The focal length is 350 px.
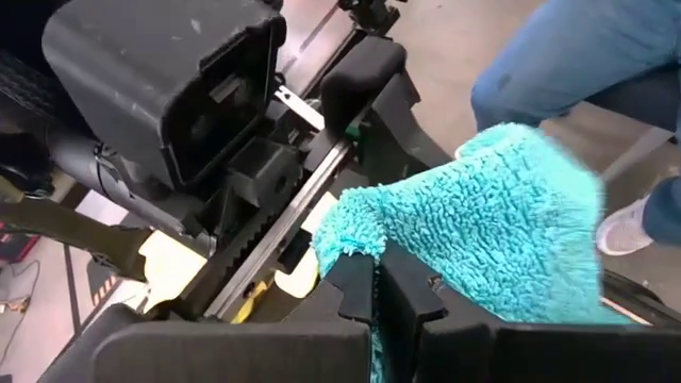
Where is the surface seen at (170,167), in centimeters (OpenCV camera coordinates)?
(-5.6, -0.9, 11.1)

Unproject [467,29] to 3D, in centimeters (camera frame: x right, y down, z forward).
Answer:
(59.5, -79.8, 164.1)

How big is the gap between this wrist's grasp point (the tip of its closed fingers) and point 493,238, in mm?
41

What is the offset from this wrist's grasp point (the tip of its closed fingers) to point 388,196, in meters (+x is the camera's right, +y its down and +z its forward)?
(0.005, -0.019, 0.002)

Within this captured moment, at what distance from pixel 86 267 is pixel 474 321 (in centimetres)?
333.0

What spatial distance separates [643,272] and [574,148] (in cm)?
43.1

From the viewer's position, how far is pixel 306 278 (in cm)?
48.5

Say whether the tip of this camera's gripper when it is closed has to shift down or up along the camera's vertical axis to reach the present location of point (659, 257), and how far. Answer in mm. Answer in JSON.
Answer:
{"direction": "down", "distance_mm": 154}

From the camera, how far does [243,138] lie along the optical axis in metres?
0.133

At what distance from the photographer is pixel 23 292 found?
3077mm

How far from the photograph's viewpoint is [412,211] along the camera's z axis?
111 millimetres

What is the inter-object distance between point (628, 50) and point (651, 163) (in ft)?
1.868

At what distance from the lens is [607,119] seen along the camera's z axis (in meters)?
1.134

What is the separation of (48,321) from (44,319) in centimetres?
8.9

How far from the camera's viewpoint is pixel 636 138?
106.6cm

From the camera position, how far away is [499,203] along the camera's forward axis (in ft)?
0.378

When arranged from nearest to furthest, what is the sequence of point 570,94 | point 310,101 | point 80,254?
point 310,101, point 570,94, point 80,254

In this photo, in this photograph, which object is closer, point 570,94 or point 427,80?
point 570,94

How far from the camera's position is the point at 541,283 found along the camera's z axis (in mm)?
115

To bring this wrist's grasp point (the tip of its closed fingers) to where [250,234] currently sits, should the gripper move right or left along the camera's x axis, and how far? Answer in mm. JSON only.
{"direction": "left", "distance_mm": 50}

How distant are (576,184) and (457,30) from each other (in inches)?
71.30

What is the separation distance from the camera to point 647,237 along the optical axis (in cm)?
91.4

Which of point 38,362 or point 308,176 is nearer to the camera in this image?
point 308,176

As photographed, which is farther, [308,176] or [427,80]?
[427,80]

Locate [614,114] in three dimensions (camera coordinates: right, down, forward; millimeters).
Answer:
(897, -269, 1128)

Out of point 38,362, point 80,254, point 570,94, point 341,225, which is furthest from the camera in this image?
point 80,254

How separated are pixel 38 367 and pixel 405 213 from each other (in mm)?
3390
